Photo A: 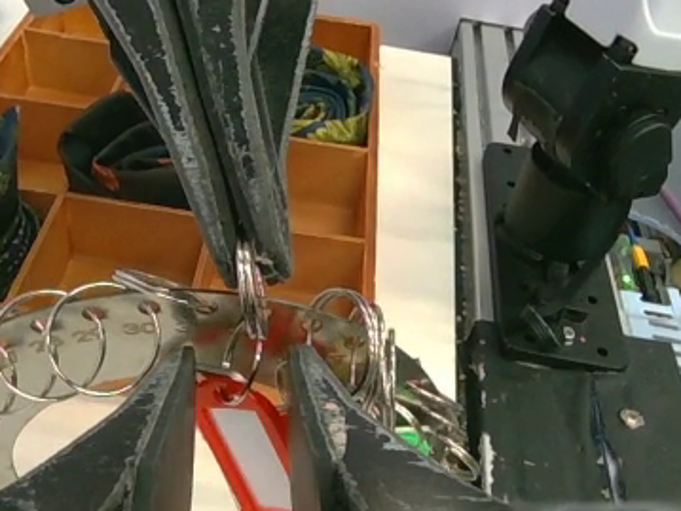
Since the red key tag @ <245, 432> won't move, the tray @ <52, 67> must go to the right in the image to meet it.
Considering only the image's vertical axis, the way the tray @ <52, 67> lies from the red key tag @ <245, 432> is up.
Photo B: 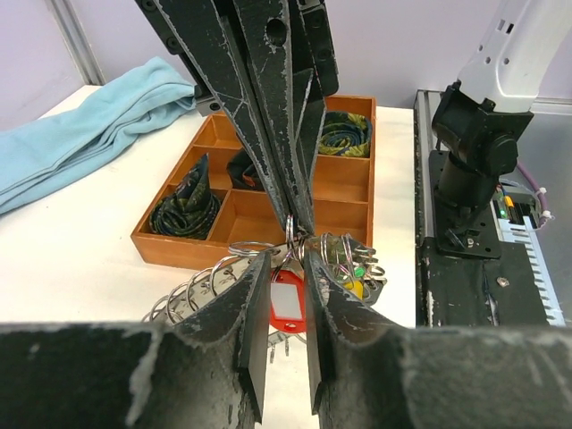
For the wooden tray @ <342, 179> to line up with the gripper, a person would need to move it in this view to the left.
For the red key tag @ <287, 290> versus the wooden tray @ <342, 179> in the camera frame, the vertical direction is down.
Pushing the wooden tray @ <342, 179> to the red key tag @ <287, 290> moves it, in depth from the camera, closer
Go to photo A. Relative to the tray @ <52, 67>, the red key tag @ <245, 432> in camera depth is closer.
